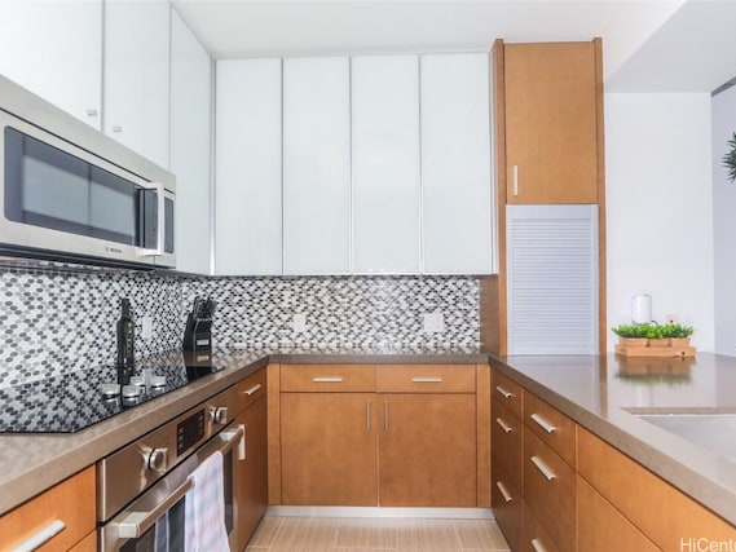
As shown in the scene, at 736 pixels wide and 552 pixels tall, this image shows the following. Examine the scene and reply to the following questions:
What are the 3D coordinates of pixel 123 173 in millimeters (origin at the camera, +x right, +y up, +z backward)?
(-792, 331, -1527)

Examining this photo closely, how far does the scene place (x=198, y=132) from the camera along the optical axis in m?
2.40

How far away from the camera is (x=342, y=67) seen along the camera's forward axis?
257cm

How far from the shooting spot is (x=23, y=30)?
1.20m

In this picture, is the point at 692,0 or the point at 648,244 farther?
the point at 648,244

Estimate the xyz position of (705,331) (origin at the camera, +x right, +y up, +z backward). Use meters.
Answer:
(1.80, -0.30, -2.48)

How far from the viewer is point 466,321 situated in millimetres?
2824

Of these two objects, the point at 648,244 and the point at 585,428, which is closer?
the point at 585,428

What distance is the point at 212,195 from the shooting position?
2583 mm

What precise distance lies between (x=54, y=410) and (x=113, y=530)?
385 millimetres

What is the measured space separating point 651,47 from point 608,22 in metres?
0.27

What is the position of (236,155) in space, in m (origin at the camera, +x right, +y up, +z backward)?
(-0.73, 0.66, -2.60)

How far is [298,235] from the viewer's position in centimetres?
257

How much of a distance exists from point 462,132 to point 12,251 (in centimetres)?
208

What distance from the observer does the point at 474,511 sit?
2.40 metres

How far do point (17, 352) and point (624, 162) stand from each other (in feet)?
9.37

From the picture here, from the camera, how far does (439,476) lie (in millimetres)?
2375

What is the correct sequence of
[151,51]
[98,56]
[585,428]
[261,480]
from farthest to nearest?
[261,480]
[151,51]
[98,56]
[585,428]

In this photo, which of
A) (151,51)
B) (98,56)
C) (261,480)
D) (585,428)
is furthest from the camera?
(261,480)

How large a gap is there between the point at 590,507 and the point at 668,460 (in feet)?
1.43

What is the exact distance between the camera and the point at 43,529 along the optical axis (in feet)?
2.79

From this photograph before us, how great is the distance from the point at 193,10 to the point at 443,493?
2.63m
